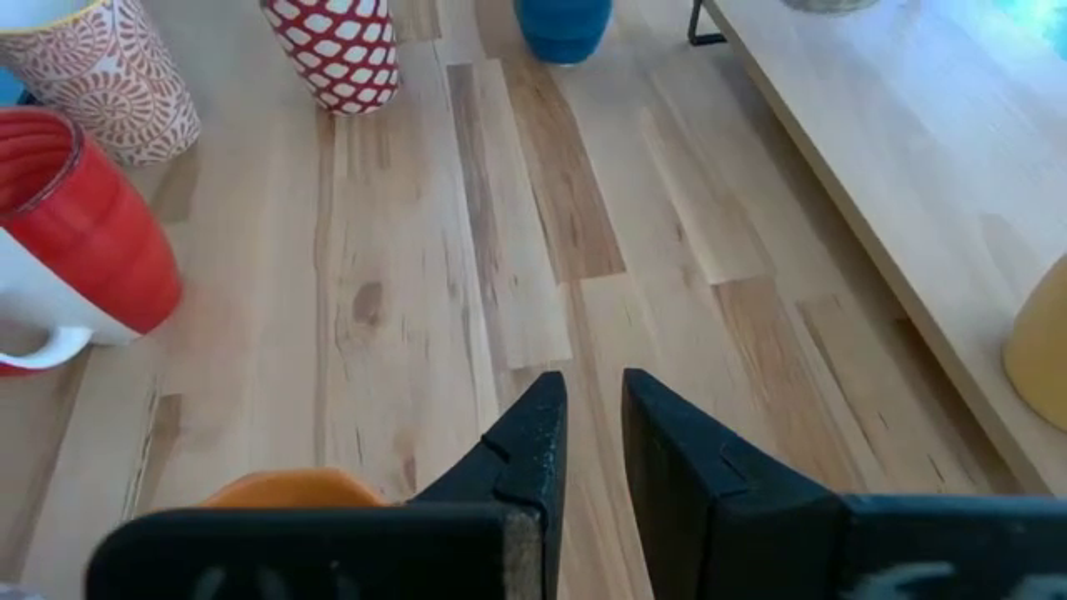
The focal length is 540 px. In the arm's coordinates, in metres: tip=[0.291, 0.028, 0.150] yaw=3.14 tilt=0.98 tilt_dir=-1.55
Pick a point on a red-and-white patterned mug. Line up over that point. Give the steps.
Red-and-white patterned mug: pixel (84, 50)
Spot straight below the gripper: (583, 550)
Offset right in the image ≈ -0.278 m
Offset up in the image ≈ 0.247 m
Image right, in the arm's axes = (cos(yaw), sin(yaw)) = (cos(3.14), sin(3.14)) = (-1.000, 0.002)
Image up, in the arm's axes = (-sin(yaw), cos(yaw)) = (-0.002, -1.000)
Move = offset right · image right + offset up · image up = -0.278 · (-1.000, 0.002) + 0.247 · (-0.002, -1.000) = (0.278, -0.248) m
Target = tip + move = (0.291, 0.028) + (0.278, -0.248) = (0.569, -0.220) m
Distance to move = √(0.278² + (-0.248)²) = 0.373 m
Lined up already (within 0.02 m)? 0.373 ≥ 0.02, so no
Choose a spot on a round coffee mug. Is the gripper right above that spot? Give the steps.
Round coffee mug: pixel (90, 284)
Spot straight below the gripper: (583, 550)
Offset right in the image ≈ -0.232 m
Offset up in the image ≈ 0.106 m
Image right, in the arm's axes = (cos(yaw), sin(yaw)) = (cos(3.14), sin(3.14)) = (-1.000, 0.002)
Image up, in the arm's axes = (-sin(yaw), cos(yaw)) = (-0.002, -1.000)
Move = offset right · image right + offset up · image up = -0.232 · (-1.000, 0.002) + 0.106 · (-0.002, -1.000) = (0.232, -0.106) m
Target = tip + move = (0.291, 0.028) + (0.232, -0.106) = (0.523, -0.078) m
Distance to move = √(0.232² + (-0.106)²) = 0.255 m
Lined up (within 0.02 m)? 0.255 ≥ 0.02, so no
